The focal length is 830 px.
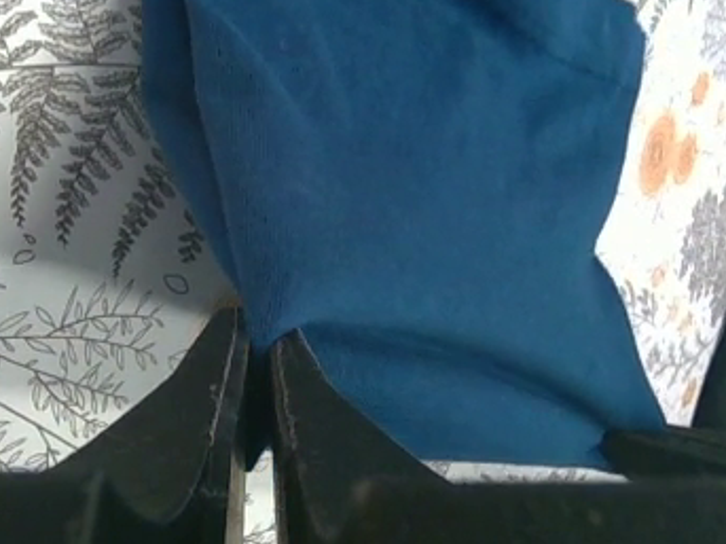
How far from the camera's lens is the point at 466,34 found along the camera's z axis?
26.7 centimetres

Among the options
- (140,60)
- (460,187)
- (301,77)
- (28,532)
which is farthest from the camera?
(460,187)

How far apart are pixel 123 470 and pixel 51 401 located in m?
0.130

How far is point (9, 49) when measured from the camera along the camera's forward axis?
16.5cm

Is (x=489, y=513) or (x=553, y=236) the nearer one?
(x=489, y=513)

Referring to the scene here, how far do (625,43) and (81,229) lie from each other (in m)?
0.242

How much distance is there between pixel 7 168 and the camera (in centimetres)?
17.1

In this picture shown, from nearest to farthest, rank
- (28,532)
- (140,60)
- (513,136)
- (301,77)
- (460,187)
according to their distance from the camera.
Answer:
(28,532), (140,60), (301,77), (460,187), (513,136)

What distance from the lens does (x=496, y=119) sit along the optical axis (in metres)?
0.284

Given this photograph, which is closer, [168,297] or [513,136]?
[168,297]

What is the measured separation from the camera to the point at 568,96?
0.319 m

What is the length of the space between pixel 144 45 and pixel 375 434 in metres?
0.130

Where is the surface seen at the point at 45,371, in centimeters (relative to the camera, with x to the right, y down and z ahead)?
(-7.6, 2.4, 19.2)

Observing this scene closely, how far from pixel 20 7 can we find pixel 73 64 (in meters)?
0.018

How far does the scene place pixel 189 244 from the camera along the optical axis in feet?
0.714

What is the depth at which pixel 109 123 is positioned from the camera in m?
0.189

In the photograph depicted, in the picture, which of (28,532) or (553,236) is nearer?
(28,532)

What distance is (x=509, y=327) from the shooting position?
0.265m

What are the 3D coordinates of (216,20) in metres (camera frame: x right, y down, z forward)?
(-0.033, -0.058, 0.186)

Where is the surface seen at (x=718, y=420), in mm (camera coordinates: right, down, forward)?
(256, 107, 641)

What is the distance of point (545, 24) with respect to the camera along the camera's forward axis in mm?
287

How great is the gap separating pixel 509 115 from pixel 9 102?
6.92 inches
